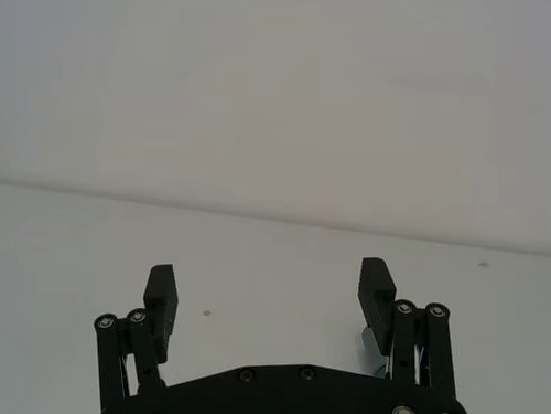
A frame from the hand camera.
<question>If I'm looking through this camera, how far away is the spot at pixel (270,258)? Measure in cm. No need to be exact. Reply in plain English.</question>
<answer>Estimated at 41 cm.</answer>
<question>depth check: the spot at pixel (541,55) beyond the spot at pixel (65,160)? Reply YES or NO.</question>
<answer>NO</answer>
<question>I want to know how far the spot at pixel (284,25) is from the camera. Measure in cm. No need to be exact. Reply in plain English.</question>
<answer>38 cm from the camera.</answer>
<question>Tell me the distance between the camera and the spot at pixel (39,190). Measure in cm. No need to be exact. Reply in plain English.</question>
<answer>The depth is 46 cm.</answer>
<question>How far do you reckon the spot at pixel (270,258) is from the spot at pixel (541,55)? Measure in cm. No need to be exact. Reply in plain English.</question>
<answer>I'd say 28 cm.</answer>
